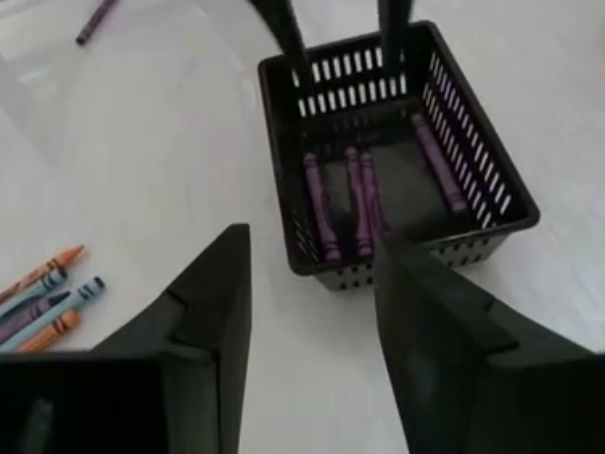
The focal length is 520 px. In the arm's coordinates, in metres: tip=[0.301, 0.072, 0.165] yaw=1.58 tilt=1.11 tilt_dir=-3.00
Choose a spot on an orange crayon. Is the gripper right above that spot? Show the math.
Orange crayon: at (61, 261)
Going straight down, the gripper lands at: (385, 450)
Gap right in the image ≈ -0.184 m
Gap up in the image ≈ 0.115 m
Image right, in the arm's axes = (cos(yaw), sin(yaw)) = (cos(1.58), sin(1.58)) = (-0.009, 1.000)
Image up, in the arm's axes = (-sin(yaw), cos(yaw)) = (-1.000, -0.009)
Move = gap right × image right + gap up × image up = -0.184 × (-0.009, 1.000) + 0.115 × (-1.000, -0.009) = (-0.113, -0.185) m
Target = tip + move = (0.301, 0.072) + (-0.113, -0.185) = (0.188, -0.113) m
Distance to move = √((-0.113)² + (-0.185)²) = 0.217 m
Lined up (within 0.02 m)? 0.217 ≥ 0.02, so no
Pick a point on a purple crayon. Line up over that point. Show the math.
Purple crayon: at (319, 198)
Going straight down, the gripper lands at: (385, 450)
Gap right in the image ≈ -0.018 m
Gap up in the image ≈ 0.133 m
Image right, in the arm's axes = (cos(yaw), sin(yaw)) = (cos(1.58), sin(1.58)) = (-0.009, 1.000)
Image up, in the arm's axes = (-sin(yaw), cos(yaw)) = (-1.000, -0.009)
Move = gap right × image right + gap up × image up = -0.018 × (-0.009, 1.000) + 0.133 × (-1.000, -0.009) = (-0.133, -0.019) m
Target = tip + move = (0.301, 0.072) + (-0.133, -0.019) = (0.168, 0.053) m
Distance to move = √((-0.133)² + (-0.019)²) = 0.134 m
Lined up before moving (within 0.02 m)? 0.134 ≥ 0.02, so no
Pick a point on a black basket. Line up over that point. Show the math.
Black basket: at (362, 105)
Going straight down, the gripper lands at: (385, 450)
Gap right in the image ≈ 0.017 m (measured parallel to the ground, though from here the point appears left of the landing spot)
Gap up in the image ≈ 0.207 m
Image right, in the arm's axes = (cos(yaw), sin(yaw)) = (cos(1.58), sin(1.58)) = (-0.009, 1.000)
Image up, in the arm's axes = (-sin(yaw), cos(yaw)) = (-1.000, -0.009)
Move = gap right × image right + gap up × image up = 0.017 × (-0.009, 1.000) + 0.207 × (-1.000, -0.009) = (-0.207, 0.015) m
Target = tip + move = (0.301, 0.072) + (-0.207, 0.015) = (0.094, 0.087) m
Distance to move = √((-0.207)² + 0.015²) = 0.208 m
Lined up before moving (within 0.02 m)? 0.208 ≥ 0.02, so no
